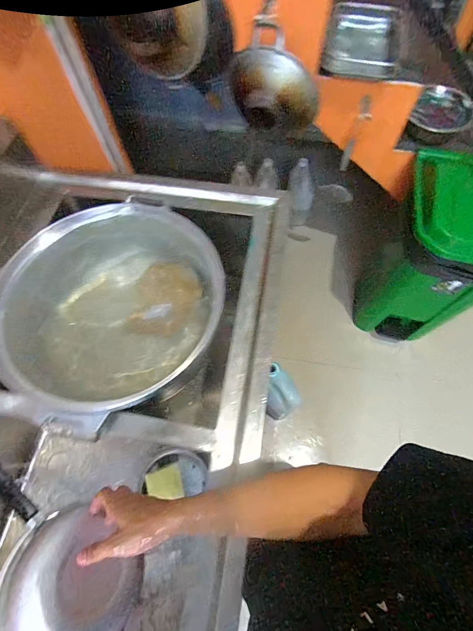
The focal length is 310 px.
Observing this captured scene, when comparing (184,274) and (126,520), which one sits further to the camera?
(184,274)

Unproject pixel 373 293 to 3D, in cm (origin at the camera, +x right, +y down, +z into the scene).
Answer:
(63.1, -10.1, 142.4)

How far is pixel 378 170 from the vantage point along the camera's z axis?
1.103 meters

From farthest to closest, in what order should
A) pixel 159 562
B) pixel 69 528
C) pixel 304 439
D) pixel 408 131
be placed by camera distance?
1. pixel 304 439
2. pixel 408 131
3. pixel 159 562
4. pixel 69 528

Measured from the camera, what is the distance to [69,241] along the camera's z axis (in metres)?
0.683

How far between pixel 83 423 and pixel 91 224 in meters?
0.426

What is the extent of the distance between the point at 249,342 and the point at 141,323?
0.280 meters

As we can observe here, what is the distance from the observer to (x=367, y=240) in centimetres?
134.4

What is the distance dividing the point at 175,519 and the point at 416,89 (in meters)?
1.110

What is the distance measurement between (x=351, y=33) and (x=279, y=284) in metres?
1.116

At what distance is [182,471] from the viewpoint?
0.770 m

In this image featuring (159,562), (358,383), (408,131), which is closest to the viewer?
(159,562)

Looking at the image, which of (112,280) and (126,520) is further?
(112,280)

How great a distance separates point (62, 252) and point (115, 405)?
1.196 feet

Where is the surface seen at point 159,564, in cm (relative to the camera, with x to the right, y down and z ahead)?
(-17.5, 56.4, 70.3)

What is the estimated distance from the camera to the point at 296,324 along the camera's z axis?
1.803m

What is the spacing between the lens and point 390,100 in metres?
0.858

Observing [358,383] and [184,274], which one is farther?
[358,383]

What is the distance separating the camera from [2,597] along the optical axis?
38.6 cm

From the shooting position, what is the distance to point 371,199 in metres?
1.217

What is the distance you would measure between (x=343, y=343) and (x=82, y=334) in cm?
131.2

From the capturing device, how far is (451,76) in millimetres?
922

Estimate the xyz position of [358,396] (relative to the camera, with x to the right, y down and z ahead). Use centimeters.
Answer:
(64.1, 42.8, 163.2)
